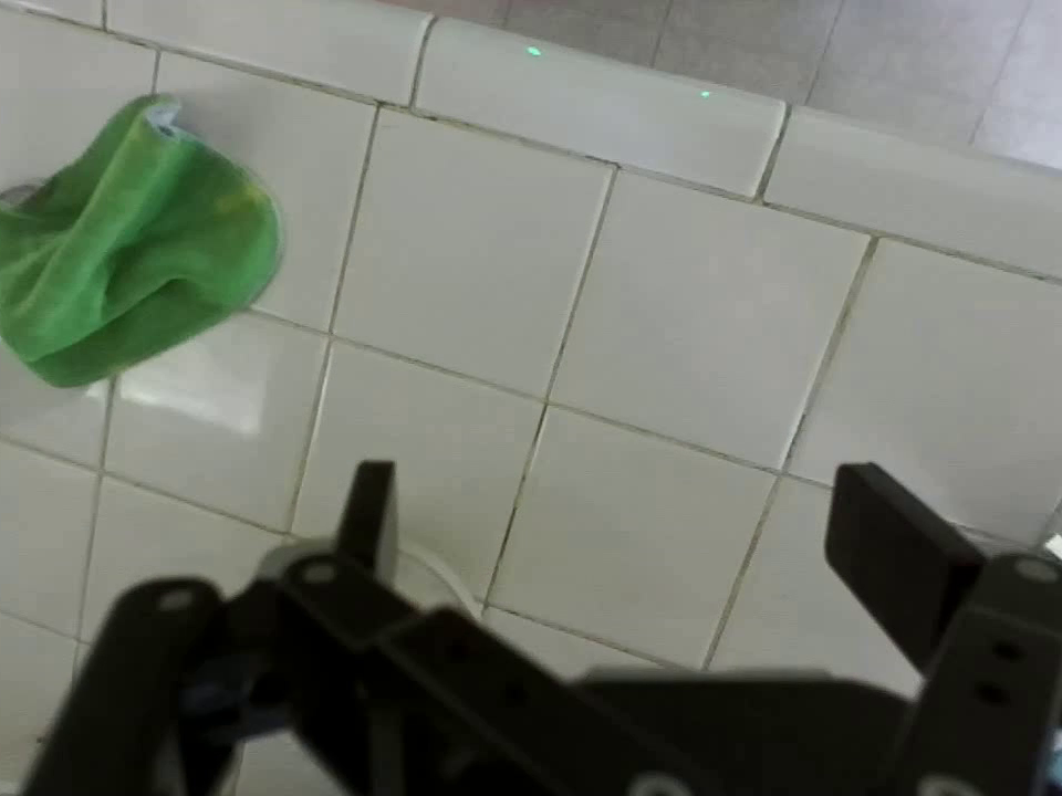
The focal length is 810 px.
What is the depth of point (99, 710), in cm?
8.8
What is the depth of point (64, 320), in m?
0.394
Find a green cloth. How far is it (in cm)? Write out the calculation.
Position in the image: (125, 249)
Endpoints: (70, 162), (180, 343)
Size in the image = √((180 − 70)² + (343 − 162)²) = 212 px
Physical size ≈ 10.1 cm
Distance from the camera = focal length × physical size ÷ size in the image = 810 × 10.1 ÷ 212 = 38.6 cm
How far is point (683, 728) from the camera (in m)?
0.087
